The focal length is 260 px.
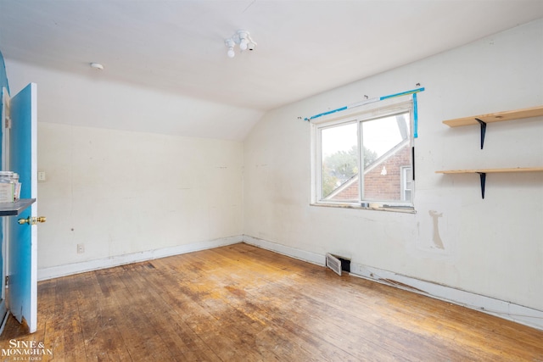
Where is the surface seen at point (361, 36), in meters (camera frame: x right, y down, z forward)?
(0.81, -1.29, 2.33)

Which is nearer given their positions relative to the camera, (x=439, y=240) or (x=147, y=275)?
(x=439, y=240)

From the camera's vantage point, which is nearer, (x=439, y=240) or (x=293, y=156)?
(x=439, y=240)

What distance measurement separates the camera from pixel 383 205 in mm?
3283

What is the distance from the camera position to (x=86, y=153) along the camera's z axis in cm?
373

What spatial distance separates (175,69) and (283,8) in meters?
1.53

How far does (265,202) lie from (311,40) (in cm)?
305

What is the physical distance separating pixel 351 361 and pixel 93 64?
11.7 feet

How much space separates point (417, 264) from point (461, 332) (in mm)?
833

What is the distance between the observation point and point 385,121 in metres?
3.31

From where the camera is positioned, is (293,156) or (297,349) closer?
(297,349)

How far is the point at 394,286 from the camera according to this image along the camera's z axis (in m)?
3.04

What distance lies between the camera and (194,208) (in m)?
4.77

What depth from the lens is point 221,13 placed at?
1.97m

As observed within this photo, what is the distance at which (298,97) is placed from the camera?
407 cm

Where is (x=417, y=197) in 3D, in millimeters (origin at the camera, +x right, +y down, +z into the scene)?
(1609, 178, 2887)

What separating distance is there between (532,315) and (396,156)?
1.86m

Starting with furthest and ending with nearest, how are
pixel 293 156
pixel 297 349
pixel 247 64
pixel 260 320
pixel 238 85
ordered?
pixel 293 156, pixel 238 85, pixel 247 64, pixel 260 320, pixel 297 349

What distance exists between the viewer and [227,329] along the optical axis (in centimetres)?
221

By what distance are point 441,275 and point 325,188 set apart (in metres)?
1.84

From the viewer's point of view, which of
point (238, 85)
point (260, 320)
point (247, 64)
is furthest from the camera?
point (238, 85)

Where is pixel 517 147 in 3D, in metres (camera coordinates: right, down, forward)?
(2.14, -0.29, 2.26)

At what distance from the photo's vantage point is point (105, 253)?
3.86 metres
